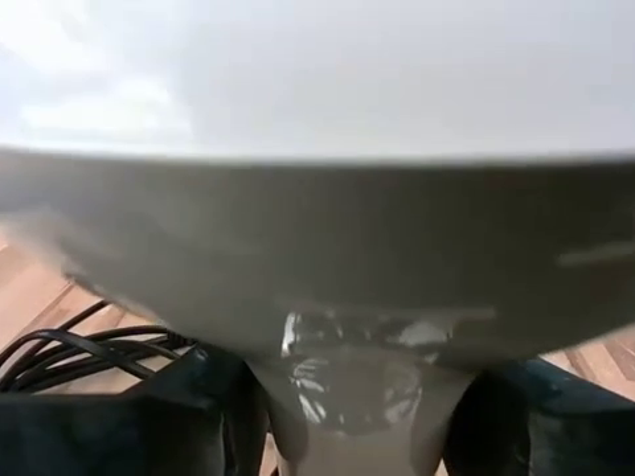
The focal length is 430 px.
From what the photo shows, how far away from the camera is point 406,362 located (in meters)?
0.063

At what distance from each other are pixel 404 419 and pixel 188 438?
0.038m

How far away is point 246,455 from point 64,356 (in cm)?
20.1

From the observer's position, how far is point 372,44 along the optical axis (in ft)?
0.151

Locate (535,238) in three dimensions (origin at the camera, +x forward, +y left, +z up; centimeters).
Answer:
(4.7, -2.3, 0.0)

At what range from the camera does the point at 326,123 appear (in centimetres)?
4.5

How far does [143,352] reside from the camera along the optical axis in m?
0.236

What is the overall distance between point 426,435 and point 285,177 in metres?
0.053

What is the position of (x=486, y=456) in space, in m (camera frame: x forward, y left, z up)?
(0.069, -0.027, -0.035)

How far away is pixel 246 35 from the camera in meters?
0.047

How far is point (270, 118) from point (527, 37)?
0.028 metres

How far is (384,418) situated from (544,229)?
1.56 inches

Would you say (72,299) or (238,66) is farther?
(72,299)

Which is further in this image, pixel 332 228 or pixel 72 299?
pixel 72 299

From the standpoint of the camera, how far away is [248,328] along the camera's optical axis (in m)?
0.060

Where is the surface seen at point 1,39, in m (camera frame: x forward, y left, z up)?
(0.053, 0.041, 0.026)

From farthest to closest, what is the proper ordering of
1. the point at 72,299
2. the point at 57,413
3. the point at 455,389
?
the point at 72,299 → the point at 455,389 → the point at 57,413

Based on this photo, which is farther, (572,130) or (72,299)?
(72,299)

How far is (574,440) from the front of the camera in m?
0.049

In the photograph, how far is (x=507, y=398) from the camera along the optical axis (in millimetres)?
62

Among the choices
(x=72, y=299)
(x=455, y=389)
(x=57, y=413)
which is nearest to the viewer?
(x=57, y=413)

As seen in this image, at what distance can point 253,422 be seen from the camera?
0.238ft

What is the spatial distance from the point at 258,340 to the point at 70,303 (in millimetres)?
272
